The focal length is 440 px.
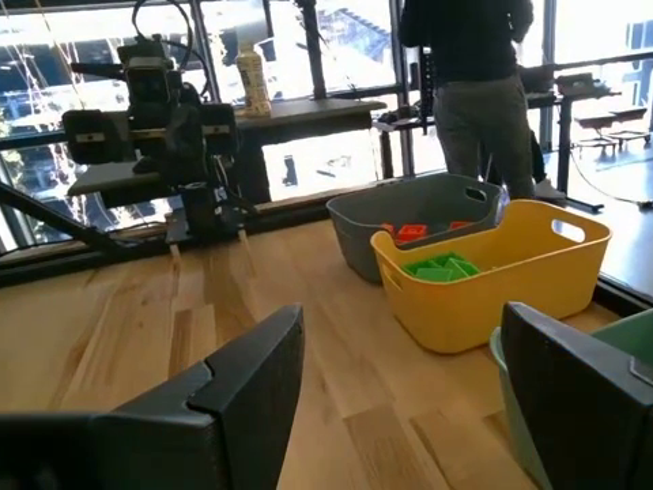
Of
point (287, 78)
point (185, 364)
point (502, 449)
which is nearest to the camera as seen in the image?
point (502, 449)

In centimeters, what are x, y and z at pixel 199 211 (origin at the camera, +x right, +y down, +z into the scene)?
(-19.9, -5.3, 71.8)

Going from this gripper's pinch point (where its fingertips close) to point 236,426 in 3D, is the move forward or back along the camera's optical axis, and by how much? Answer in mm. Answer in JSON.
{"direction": "back", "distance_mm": 41}

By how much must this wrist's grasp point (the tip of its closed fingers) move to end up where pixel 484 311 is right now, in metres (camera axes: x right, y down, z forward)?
(0.110, 0.035, 0.244)

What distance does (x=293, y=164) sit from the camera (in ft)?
10.68

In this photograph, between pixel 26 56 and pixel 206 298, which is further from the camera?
pixel 26 56

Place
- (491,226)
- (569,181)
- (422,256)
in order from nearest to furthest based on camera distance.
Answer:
(422,256)
(491,226)
(569,181)

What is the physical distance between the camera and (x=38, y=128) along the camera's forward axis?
10.925 ft

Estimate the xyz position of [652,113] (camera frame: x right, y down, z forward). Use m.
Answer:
(3.522, -1.423, 4.431)

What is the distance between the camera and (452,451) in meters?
0.28

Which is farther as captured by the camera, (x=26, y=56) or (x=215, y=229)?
(x=26, y=56)

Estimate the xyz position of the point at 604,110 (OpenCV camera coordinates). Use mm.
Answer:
(2920, -1409, 4355)

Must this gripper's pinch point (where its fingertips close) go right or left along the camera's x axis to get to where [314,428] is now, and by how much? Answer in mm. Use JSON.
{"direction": "left", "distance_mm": 28}

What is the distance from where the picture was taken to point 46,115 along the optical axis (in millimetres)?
3305

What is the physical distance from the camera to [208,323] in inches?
19.57

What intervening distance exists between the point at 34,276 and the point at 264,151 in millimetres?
595

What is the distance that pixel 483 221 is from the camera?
0.52 m

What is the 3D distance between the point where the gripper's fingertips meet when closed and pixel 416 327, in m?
0.29

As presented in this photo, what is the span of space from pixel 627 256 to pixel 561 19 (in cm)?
277.9

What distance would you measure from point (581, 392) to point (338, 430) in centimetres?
27.5

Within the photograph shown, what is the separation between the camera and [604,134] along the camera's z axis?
427.1 cm

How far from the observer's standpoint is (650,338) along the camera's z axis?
0.994 feet

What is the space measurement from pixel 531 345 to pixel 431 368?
295 mm

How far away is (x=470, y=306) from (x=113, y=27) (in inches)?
139.14

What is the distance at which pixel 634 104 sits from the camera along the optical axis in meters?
4.37

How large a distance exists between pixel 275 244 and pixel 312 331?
273 millimetres

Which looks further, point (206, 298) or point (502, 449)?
point (206, 298)
